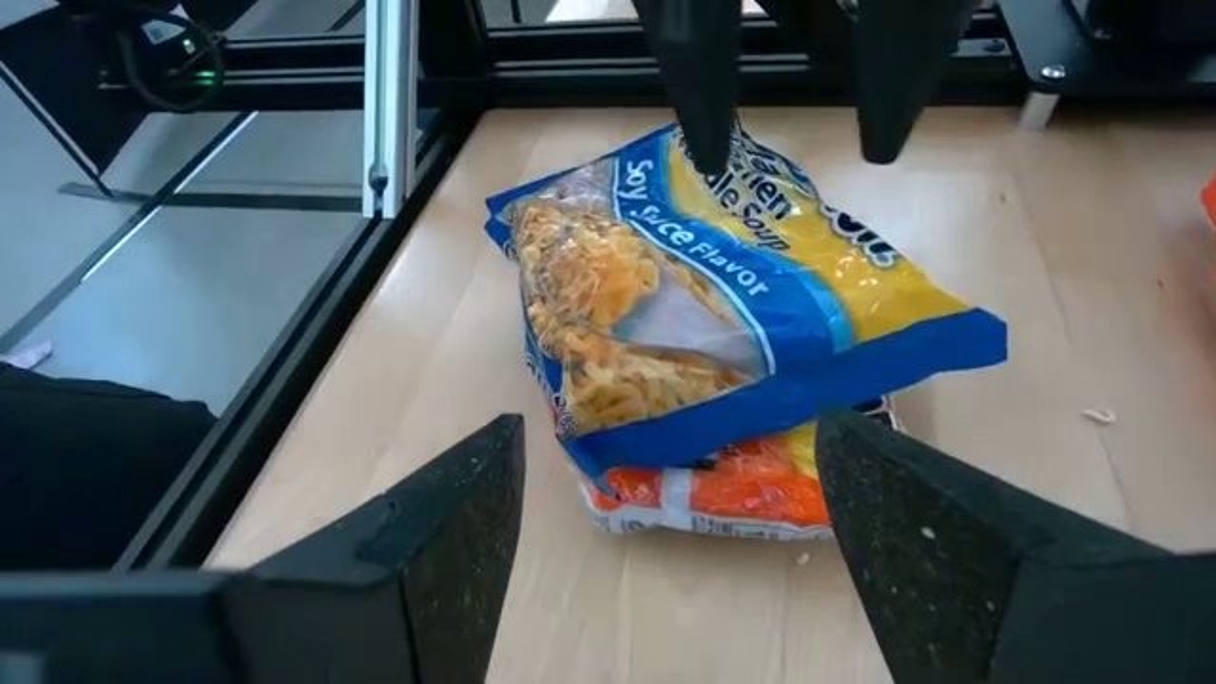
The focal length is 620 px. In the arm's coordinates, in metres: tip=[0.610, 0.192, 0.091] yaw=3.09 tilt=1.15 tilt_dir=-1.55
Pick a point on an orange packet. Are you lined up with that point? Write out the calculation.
Orange packet: pixel (722, 498)
Going straight down, the gripper lands at: (691, 627)
Offset right in the image ≈ 0.011 m
Offset up in the image ≈ 0.017 m
Image right, in the arm's axes = (cos(yaw), sin(yaw)) = (cos(3.09), sin(3.09)) = (-0.999, 0.052)
Image up, in the arm's axes = (-sin(yaw), cos(yaw)) = (-0.052, -0.999)
Move = offset right × image right + offset up × image up = 0.011 × (-0.999, 0.052) + 0.017 × (-0.052, -0.999) = (-0.012, -0.016) m
Target = tip + move = (0.610, 0.192) + (-0.012, -0.016) = (0.598, 0.176) m
Distance to move = √((-0.012)² + (-0.016)²) = 0.02000 m
Lined up (within 0.02 m)? 0.02000 ≥ 0.02, so no
